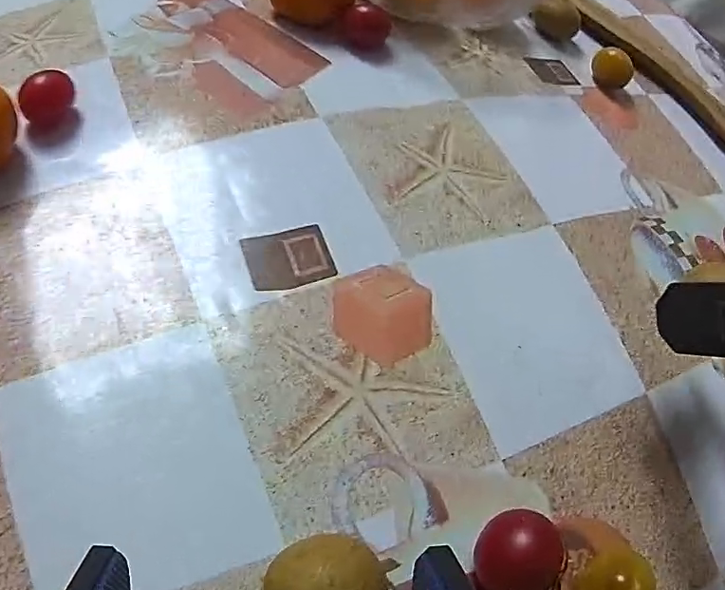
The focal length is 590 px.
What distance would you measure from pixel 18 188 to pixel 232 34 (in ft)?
0.36

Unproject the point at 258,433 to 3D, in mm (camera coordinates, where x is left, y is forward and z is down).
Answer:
(26, 143, 35)

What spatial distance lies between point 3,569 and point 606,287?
204 millimetres

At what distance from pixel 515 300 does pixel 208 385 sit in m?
0.10

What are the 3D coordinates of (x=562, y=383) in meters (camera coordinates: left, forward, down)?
(-0.061, 0.170, 0.025)

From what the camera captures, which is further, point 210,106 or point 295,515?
point 210,106

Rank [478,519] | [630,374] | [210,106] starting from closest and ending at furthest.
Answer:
[478,519] < [630,374] < [210,106]

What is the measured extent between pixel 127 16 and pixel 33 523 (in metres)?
0.21

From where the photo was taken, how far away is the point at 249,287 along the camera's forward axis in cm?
16.5

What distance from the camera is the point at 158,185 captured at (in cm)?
17.8

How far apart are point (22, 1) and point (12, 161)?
0.398 ft

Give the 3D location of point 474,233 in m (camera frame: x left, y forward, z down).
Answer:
(-0.037, 0.192, -0.021)

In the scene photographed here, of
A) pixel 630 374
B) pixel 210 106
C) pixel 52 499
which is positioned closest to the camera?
pixel 52 499

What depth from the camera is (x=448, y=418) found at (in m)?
0.16

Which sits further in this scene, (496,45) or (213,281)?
(496,45)

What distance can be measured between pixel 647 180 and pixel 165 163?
19.5cm

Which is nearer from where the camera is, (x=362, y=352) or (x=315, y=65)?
(x=362, y=352)

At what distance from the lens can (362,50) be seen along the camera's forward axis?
0.769 ft

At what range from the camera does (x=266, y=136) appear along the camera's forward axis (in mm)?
197

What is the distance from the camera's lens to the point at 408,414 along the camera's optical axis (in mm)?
154

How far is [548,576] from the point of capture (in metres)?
0.12

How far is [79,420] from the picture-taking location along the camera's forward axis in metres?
0.14

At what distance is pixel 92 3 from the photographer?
23.0 centimetres
